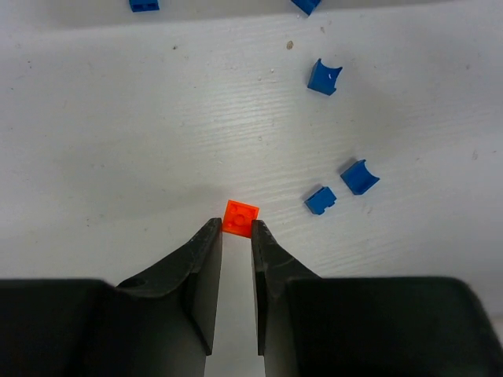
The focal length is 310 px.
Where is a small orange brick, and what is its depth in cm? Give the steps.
Location: (240, 217)
Edge pixels: (235, 234), (243, 203)
Apparent size = √((243 − 235)² + (234 − 203)²) = 32 px
Real size ≈ 1.5 cm
Distance = focal length × real size / apparent size = 310 × 1.5 / 32 = 14.5 cm
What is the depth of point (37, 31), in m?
0.173
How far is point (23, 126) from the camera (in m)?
0.170
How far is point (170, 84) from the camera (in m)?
0.182
